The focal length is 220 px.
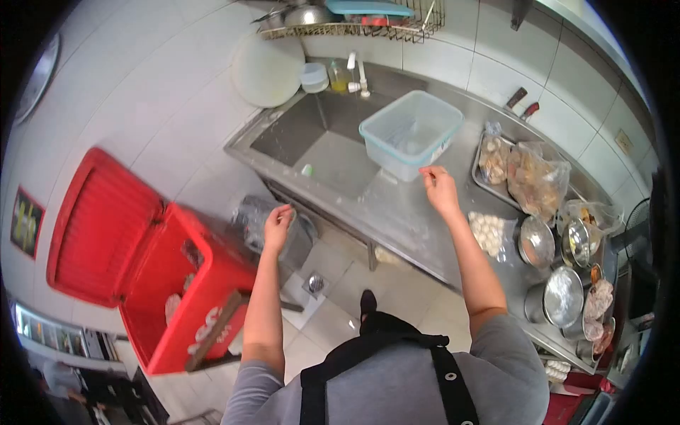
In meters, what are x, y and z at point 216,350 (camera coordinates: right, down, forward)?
(-0.479, 0.530, 0.687)

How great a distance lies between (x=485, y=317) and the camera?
28.1 centimetres

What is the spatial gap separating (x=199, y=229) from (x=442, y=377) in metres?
0.809

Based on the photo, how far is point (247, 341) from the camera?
1.103ft

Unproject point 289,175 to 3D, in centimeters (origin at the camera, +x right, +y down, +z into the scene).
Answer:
(-16.5, -17.3, 79.9)

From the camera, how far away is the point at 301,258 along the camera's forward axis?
4.788 feet

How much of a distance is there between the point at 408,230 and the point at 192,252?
3.126ft

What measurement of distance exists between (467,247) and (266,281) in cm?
41.3

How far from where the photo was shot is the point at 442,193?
40.5cm

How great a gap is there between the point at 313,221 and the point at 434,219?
0.938 meters

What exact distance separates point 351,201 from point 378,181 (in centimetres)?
11.4

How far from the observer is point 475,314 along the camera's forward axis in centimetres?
32.1

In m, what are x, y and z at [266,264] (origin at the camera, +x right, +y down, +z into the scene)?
(-0.149, 0.096, 0.464)

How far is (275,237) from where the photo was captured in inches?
19.74

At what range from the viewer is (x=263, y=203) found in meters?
1.288

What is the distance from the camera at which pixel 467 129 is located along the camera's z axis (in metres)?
0.901

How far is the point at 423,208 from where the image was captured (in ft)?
2.162
